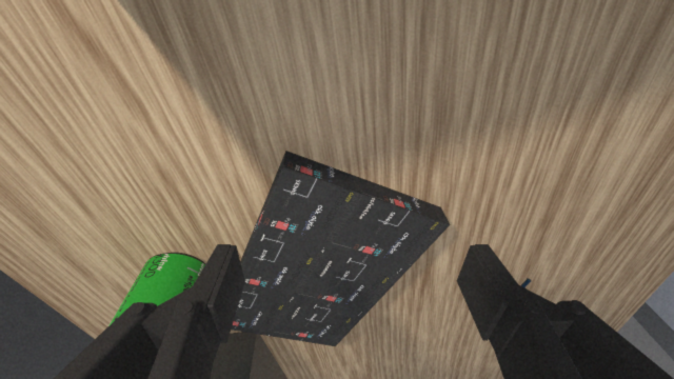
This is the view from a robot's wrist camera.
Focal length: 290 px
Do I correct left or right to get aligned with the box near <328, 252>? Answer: Left.
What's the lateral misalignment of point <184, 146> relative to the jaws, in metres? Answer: Roughly 0.097m left for point <184, 146>.
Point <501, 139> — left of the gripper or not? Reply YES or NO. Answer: NO
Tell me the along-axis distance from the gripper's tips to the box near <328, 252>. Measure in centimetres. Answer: About 5.9cm along the axis.
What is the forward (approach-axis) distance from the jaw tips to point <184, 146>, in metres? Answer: Something like 0.072m.
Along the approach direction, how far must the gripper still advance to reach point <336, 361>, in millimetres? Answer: Estimated 92mm.
